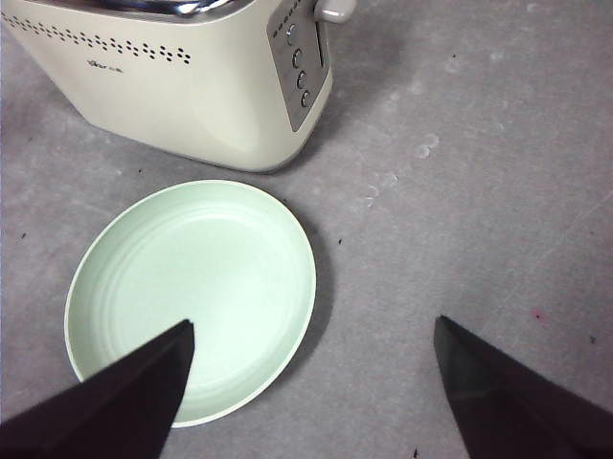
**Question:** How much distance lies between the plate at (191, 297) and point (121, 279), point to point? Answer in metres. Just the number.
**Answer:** 0.065

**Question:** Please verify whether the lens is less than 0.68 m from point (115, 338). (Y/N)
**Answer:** Y

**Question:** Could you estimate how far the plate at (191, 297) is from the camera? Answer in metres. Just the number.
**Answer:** 0.359

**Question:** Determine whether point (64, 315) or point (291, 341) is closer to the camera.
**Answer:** point (291, 341)

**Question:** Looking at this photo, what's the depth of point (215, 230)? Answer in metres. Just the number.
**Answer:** 0.386

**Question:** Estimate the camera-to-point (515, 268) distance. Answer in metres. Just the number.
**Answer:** 0.339

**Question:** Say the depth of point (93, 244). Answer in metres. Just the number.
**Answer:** 0.363

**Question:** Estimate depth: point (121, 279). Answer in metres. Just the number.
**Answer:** 0.370

